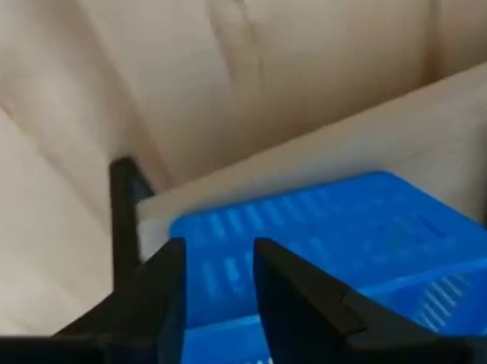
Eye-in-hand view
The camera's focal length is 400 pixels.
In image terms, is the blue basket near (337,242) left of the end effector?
no
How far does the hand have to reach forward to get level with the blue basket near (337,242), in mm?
13 mm
